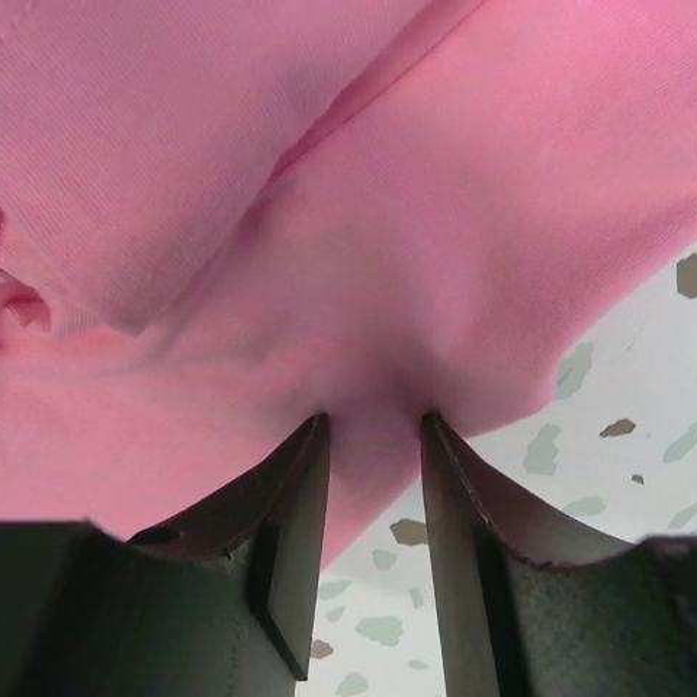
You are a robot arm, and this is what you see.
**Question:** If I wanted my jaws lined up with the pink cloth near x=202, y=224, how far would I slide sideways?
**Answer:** left: 2.6 cm

